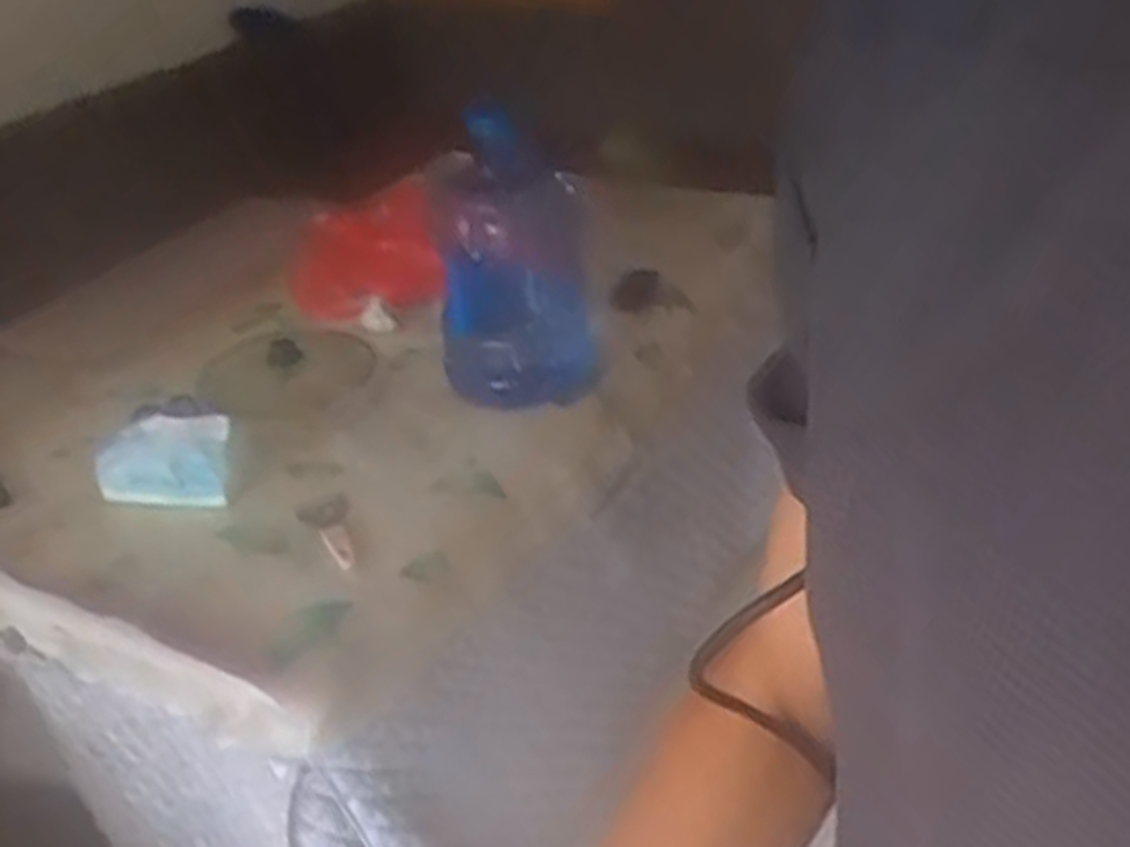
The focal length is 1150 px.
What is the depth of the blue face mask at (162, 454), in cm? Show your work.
Edge pixels: (94, 460), (227, 460)
True size ~ 16.4 cm
Size in the image = 227 - 94 = 133 px
Distance = focal length * true size / size in the image = 1150 * 16.4 / 133 = 141.8 cm
